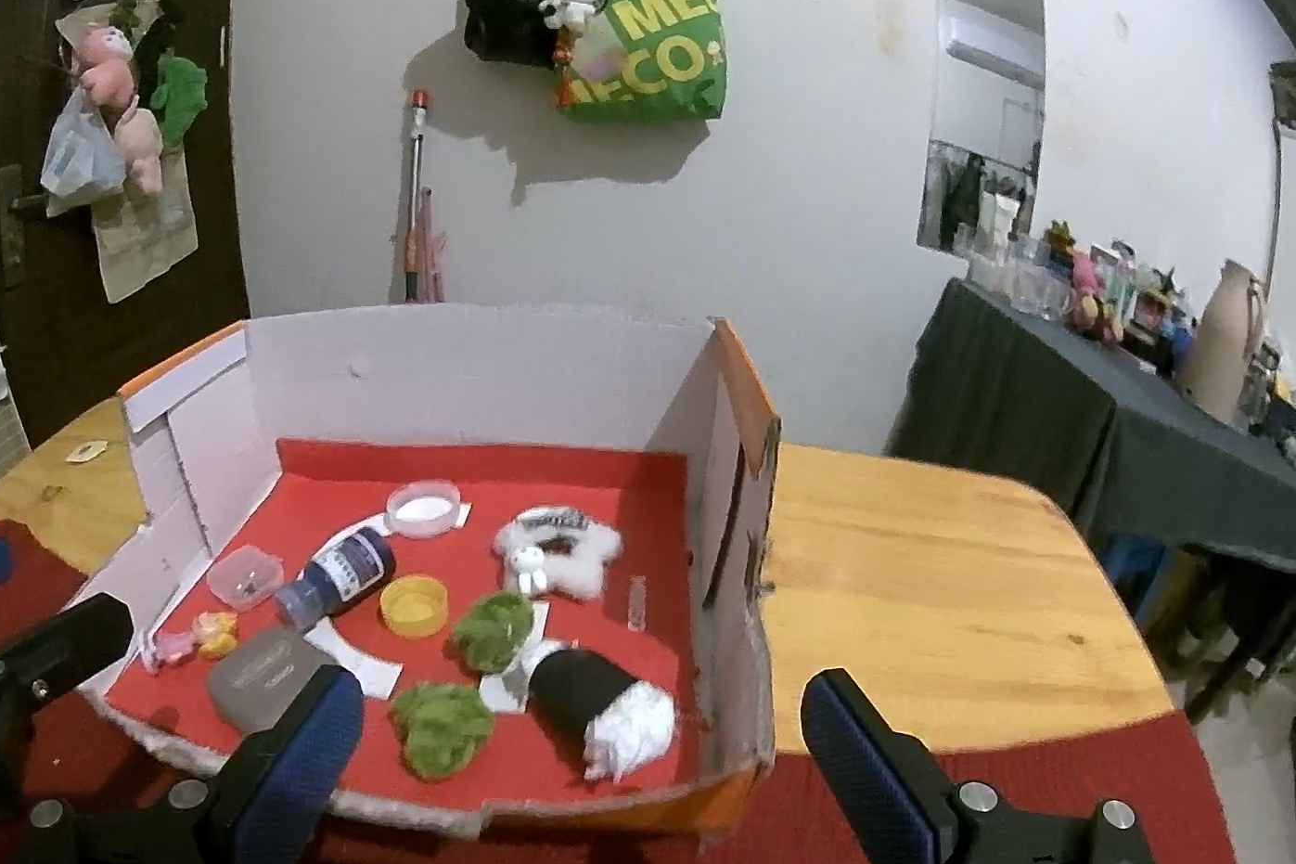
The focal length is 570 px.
Operator: Splitting the photo down the middle, which half would be safe to throw away if the grey case @ (264,673) is needed, right or left?
[a] left [b] right
Robot: b
Operator: In which direction, right or left, would the small doll @ (199,639) travel across the frame if it were taken away from the middle?
[a] right [b] left
Robot: b
Operator: If I put my fingers on the left side of the blue bottle @ (343,572), from the camera's view, are they between the blue bottle @ (343,572) and the white plush @ (556,548)?
[a] yes [b] no
Robot: b
Operator: Suppose the image is cut down the middle and the two halves trade places. Would the grey case @ (264,673) then sit in the left-hand half?
[a] no [b] yes
Robot: a
Operator: Would denying that the yellow cap @ (415,605) is to the right of the small doll @ (199,639) be a mistake?
[a] yes [b] no
Robot: a
